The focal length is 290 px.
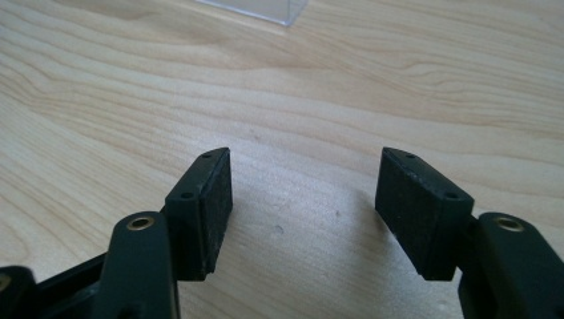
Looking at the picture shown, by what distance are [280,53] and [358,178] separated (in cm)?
8.0

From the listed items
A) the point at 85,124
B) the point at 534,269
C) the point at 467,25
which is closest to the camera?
the point at 534,269

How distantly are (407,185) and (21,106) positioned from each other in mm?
169

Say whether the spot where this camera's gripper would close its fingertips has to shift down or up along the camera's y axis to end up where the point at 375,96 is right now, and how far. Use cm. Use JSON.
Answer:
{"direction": "up", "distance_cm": 3.7}

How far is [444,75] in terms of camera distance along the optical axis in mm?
147

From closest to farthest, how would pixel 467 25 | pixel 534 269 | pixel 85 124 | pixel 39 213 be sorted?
1. pixel 534 269
2. pixel 39 213
3. pixel 85 124
4. pixel 467 25

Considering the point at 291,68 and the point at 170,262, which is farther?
the point at 291,68

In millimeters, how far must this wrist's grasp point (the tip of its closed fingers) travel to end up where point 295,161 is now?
11

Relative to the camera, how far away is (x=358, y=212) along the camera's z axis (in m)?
0.110

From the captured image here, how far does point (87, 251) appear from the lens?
102mm

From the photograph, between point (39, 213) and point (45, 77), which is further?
point (45, 77)

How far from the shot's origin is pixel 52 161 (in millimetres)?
120

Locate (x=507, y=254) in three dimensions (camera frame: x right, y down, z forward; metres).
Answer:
(0.042, 0.018, 0.054)

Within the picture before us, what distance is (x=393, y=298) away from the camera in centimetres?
9.5

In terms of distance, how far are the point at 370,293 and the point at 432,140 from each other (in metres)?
0.072

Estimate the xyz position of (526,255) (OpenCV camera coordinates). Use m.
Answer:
(0.046, 0.018, 0.053)

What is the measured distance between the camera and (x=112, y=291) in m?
0.046

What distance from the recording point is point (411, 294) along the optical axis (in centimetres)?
9.6

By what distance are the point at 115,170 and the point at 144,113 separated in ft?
0.099

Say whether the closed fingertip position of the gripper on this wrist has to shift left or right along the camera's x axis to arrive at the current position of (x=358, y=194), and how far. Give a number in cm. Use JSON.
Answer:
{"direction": "right", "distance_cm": 2.1}

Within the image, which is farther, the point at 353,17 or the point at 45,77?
the point at 353,17

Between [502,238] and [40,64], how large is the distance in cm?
20.3

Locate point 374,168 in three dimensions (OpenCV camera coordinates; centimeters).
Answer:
(3.8, 0.4, 12.0)

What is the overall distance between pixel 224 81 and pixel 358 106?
66mm

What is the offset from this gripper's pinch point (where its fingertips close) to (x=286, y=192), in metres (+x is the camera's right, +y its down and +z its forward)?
(-0.007, 0.006, 0.002)

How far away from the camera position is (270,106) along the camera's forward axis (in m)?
0.135

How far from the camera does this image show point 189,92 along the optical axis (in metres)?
0.140
